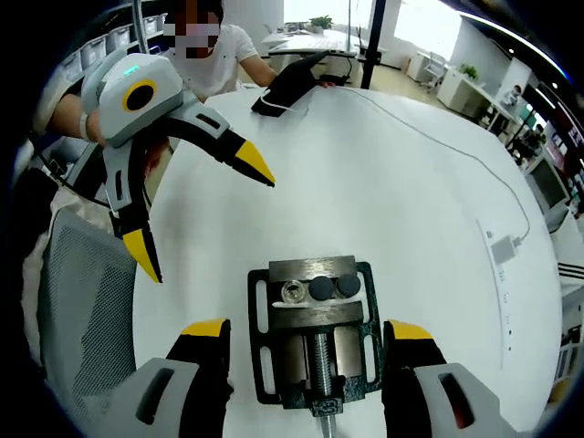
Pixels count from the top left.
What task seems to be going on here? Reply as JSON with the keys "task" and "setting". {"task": "using hand-held grippers to work with small round items held in a metal clamp", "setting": "white table in an office-like room"}
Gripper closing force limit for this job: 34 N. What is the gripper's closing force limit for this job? The closing force limit is 34 N.
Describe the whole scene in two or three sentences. A dark metal clamp holding three small round items sits on a white table, between the yellow-tipped fingers of the gripper carrying the camera. At the upper left, a person in a white T-shirt is beside another gripper with yellow-tipped fingers. Behind them is a bright office-like room with desks, plants and other people.
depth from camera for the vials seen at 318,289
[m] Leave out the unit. 0.139
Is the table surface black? No, it's white.
